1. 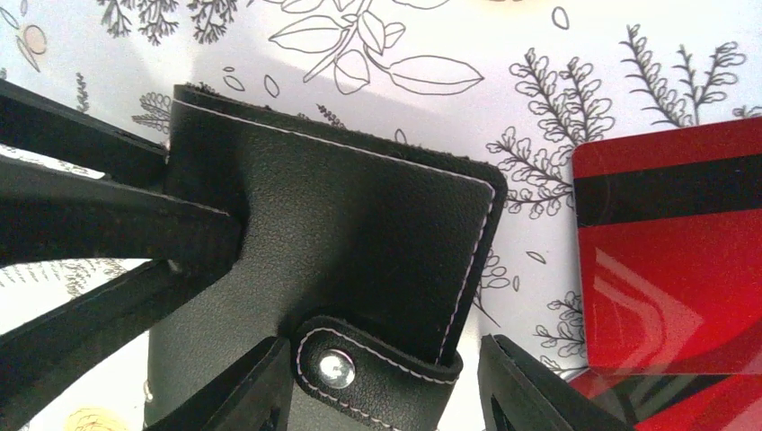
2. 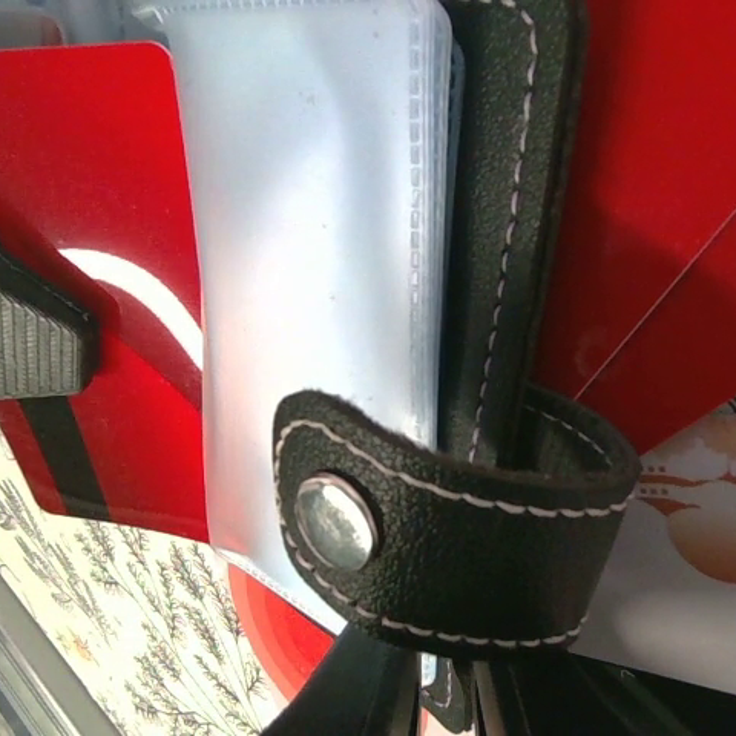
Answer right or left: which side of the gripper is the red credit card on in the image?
right
